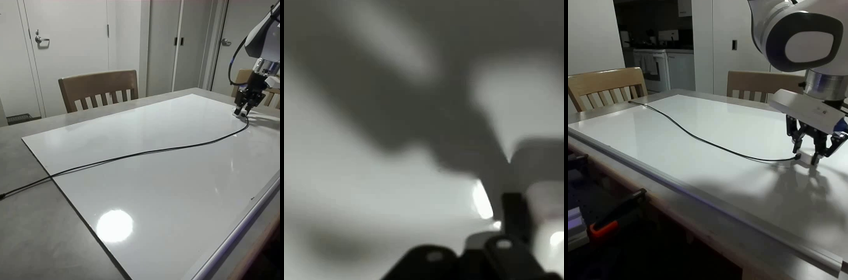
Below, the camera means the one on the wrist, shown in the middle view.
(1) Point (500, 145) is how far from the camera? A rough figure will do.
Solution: Approximately 16 cm.
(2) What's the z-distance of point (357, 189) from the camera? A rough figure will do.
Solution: Somewhere near 17 cm.
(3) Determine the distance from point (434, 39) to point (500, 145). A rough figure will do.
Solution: Roughly 4 cm in a straight line.
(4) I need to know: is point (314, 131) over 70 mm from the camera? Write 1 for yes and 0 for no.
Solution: 1
